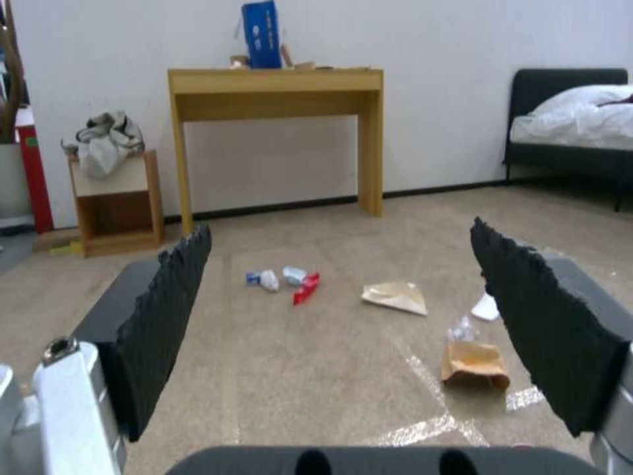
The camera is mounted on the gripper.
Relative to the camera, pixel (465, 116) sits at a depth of 288.6 centimeters.
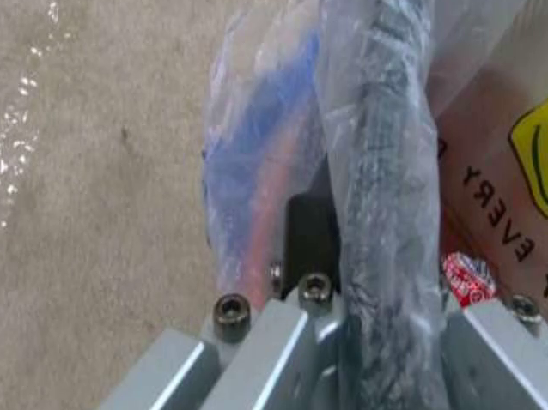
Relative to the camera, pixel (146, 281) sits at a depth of 44.9 centimeters.
